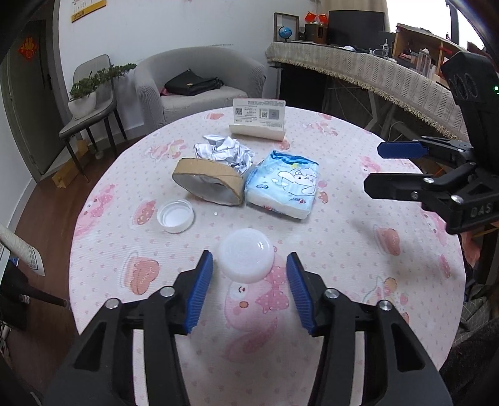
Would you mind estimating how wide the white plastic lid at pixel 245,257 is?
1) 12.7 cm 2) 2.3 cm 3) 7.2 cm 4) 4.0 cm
4
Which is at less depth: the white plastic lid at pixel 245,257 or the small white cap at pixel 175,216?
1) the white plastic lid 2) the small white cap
1
